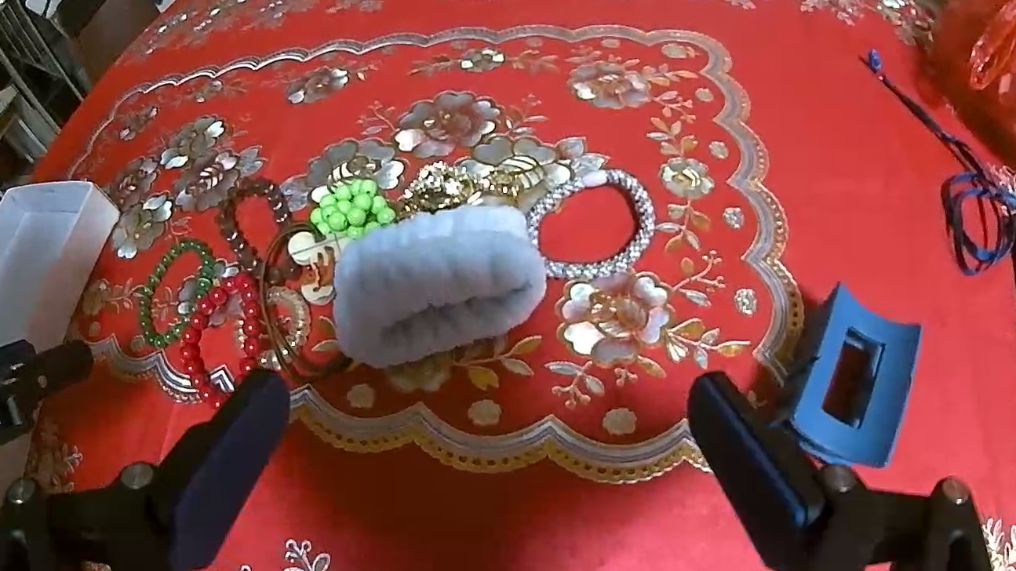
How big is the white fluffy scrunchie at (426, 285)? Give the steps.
True span ~ 8.1 cm
Edges: (334, 312), (538, 251)
Apparent span = sqrt((538 - 334)**2 + (312 - 251)**2) = 213 px
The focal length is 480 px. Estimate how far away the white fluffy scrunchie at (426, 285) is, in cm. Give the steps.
Distance = focal length * true span / apparent span = 480 * 8.1 / 213 = 18.3 cm
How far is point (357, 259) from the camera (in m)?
0.183
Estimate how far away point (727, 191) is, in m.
0.217
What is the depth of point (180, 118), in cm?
33.5
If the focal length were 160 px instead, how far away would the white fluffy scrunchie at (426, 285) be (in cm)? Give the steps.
Distance = focal length * true span / apparent span = 160 * 8.1 / 213 = 6.1 cm
